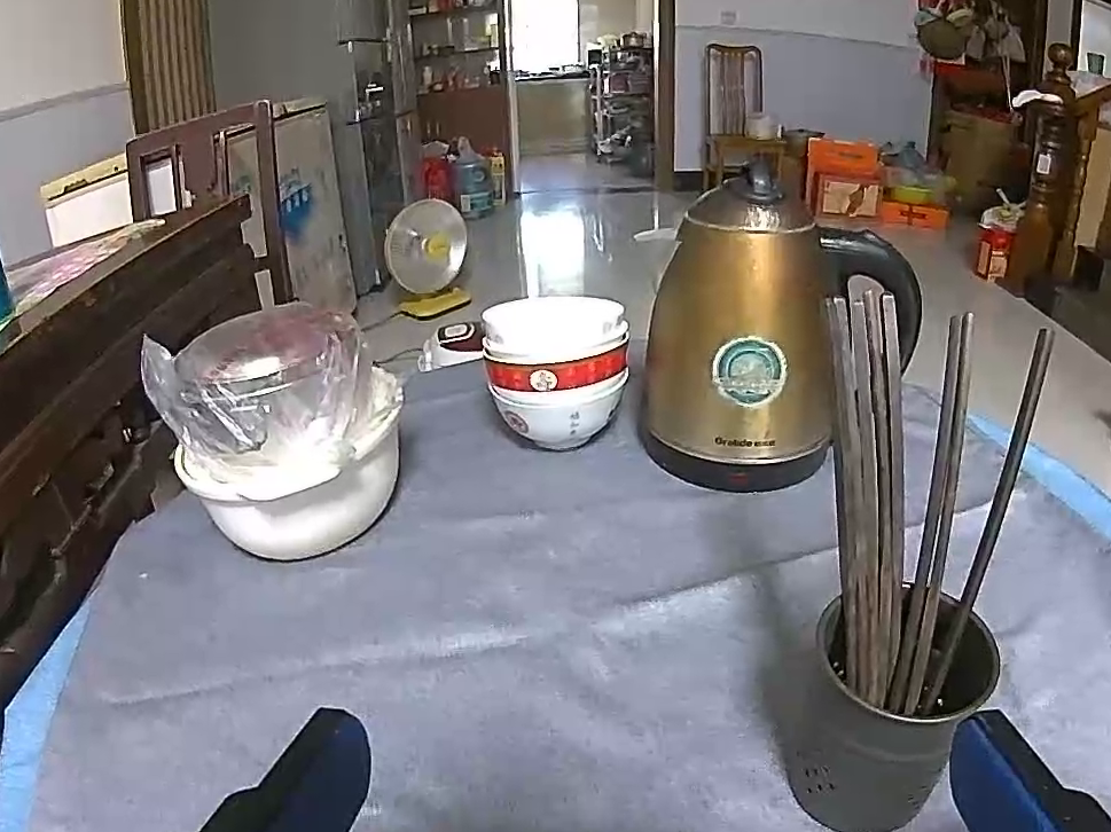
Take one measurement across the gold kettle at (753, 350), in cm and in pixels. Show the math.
True span ~ 22.4 cm
Edge pixels: (671, 472), (836, 229)
Apparent span = sqrt((836 - 671)**2 + (472 - 229)**2) = 294 px
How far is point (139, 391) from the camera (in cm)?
55.2
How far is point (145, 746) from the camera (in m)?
0.325
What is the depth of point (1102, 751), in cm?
33.1
